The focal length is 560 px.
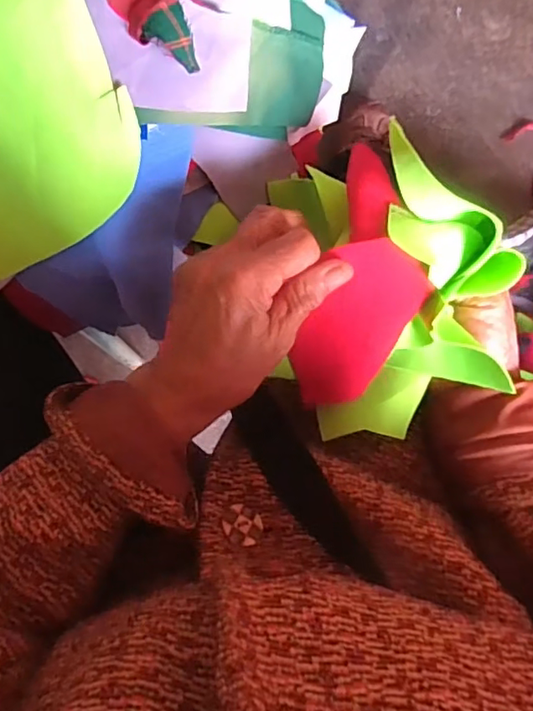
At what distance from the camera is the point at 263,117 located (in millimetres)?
355

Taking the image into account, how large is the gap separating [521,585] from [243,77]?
0.343 meters

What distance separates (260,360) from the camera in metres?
0.299

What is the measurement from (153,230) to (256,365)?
118mm

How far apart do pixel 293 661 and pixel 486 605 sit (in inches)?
5.81

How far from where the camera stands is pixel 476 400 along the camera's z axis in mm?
374

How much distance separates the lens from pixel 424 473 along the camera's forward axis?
397 millimetres

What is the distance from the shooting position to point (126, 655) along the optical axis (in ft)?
0.724

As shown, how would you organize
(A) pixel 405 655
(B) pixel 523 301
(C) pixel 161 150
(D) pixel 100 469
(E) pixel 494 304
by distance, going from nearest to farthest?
(A) pixel 405 655, (D) pixel 100 469, (C) pixel 161 150, (E) pixel 494 304, (B) pixel 523 301

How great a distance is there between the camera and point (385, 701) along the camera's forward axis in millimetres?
213

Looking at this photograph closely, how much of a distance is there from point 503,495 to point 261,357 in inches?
6.63

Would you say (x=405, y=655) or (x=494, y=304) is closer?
(x=405, y=655)

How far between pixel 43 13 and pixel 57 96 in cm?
4.1

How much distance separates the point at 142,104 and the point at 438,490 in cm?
30.5

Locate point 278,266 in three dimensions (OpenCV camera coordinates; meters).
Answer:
(0.005, -0.047, 0.290)

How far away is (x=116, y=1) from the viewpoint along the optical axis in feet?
0.922

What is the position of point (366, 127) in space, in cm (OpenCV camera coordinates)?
(13.8, -32.7, 80.9)

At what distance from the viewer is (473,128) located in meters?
0.849

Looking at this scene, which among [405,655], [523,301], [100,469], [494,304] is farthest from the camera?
[523,301]

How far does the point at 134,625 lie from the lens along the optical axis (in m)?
0.241

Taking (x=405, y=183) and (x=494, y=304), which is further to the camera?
(x=494, y=304)

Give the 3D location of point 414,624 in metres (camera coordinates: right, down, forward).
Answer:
(0.060, 0.112, 0.256)

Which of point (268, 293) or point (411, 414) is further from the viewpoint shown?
point (411, 414)
